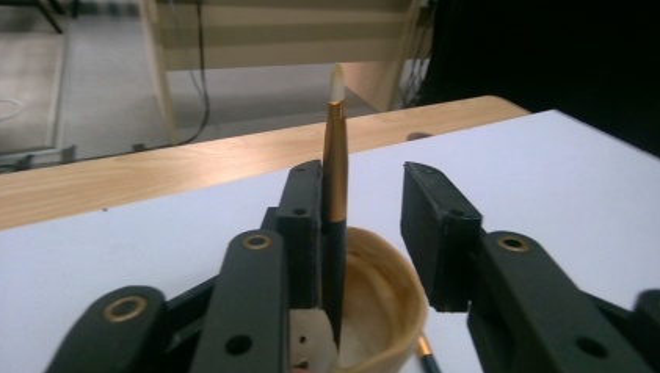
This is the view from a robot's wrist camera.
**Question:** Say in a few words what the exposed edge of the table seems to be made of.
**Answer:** Light-coloured wood

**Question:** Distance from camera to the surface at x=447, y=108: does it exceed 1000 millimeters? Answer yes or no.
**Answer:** No.

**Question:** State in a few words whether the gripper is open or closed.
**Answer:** The gripper is open

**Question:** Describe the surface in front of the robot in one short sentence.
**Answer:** A white sheet or board covers most of a light wooden table.

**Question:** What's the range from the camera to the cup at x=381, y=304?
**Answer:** It's roughly 156 millimeters from the lens.

